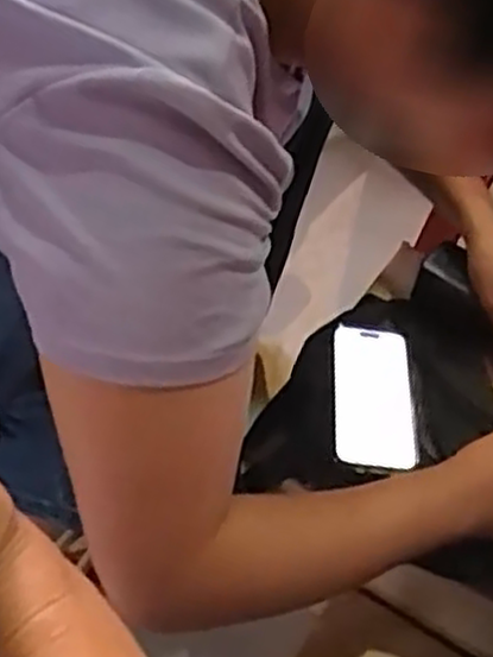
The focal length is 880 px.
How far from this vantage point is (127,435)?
0.51 m

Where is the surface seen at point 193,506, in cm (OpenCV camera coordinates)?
(-3.2, 10.4, 53.4)

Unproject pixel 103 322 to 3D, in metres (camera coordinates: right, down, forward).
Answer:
(-0.075, -0.004, 0.465)

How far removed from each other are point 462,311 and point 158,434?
462 mm

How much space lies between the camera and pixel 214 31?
455 millimetres

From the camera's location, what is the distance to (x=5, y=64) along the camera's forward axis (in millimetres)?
460

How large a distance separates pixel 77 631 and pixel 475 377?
1.816 ft

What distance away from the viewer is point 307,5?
0.51 m

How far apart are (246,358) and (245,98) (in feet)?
0.48

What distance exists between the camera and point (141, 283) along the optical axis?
456 mm

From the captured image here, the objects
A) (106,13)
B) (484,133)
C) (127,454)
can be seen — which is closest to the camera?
(106,13)

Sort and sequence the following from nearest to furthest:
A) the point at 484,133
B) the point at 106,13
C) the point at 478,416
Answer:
the point at 106,13, the point at 484,133, the point at 478,416

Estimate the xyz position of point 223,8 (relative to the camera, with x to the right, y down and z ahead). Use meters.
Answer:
(-0.012, -0.173, 0.460)

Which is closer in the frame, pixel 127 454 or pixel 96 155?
pixel 96 155

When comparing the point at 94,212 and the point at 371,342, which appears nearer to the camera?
the point at 94,212

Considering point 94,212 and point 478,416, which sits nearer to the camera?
point 94,212

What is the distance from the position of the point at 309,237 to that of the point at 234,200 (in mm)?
1210

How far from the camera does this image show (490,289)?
2.675 ft

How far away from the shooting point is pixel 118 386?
48.0 centimetres

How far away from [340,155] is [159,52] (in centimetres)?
107.7

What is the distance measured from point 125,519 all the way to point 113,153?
22.5 centimetres

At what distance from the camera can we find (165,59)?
43.4 cm

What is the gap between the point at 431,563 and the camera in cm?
70.6
